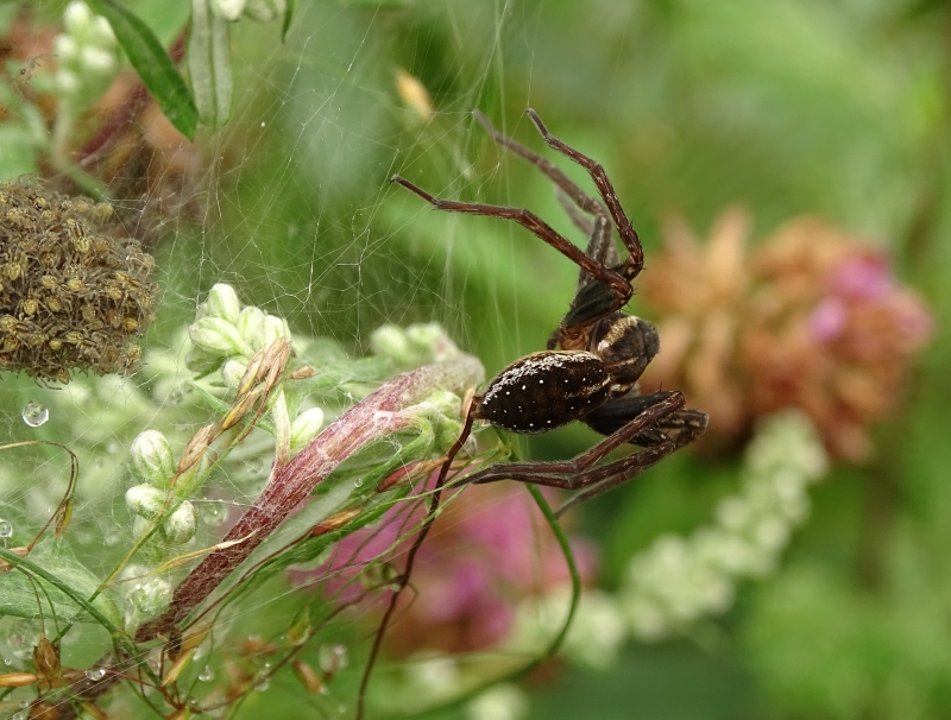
[INFO] farther item, the spider located at (580, 345) vs the white flower bud located at (218, 338): the spider
[INFO] the reddish stem depth value: 0.103 metres
